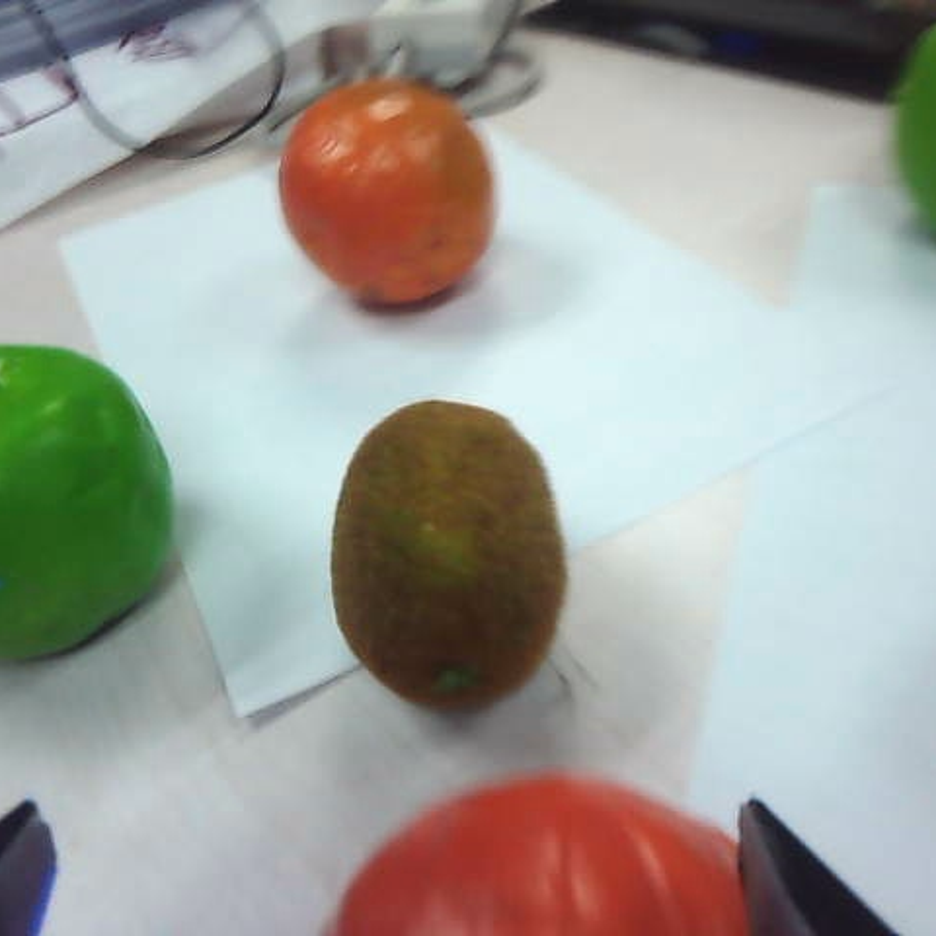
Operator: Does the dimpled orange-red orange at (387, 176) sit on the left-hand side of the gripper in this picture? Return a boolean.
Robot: true
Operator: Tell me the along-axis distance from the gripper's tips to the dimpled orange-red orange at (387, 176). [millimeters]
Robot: 230 mm
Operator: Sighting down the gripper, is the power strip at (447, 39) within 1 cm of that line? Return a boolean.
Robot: false
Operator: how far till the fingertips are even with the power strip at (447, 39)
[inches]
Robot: 17.0 in
